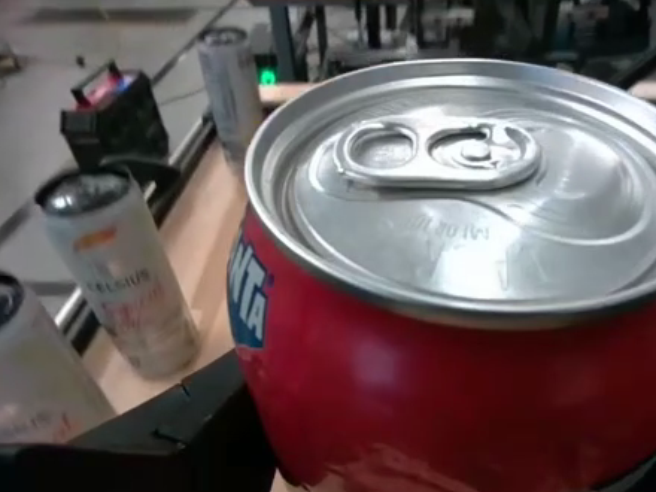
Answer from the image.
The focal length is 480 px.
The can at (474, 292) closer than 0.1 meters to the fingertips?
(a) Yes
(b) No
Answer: a
